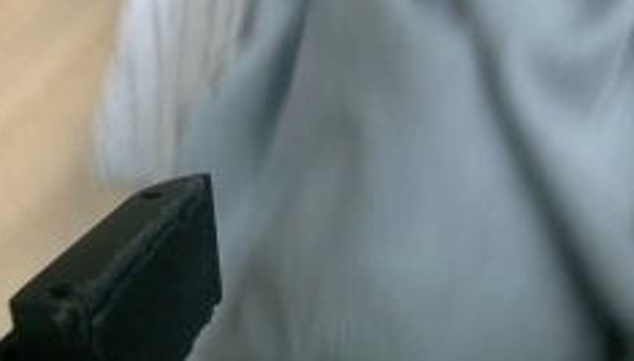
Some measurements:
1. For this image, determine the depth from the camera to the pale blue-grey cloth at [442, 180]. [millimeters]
80 mm from the camera.
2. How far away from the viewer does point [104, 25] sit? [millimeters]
178 mm.
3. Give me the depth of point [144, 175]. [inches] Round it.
The camera is 6 in from point [144, 175].
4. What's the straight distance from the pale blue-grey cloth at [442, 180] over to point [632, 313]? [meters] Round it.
About 0.03 m apart.
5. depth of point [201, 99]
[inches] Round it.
Around 5 in.
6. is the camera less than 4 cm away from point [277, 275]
No
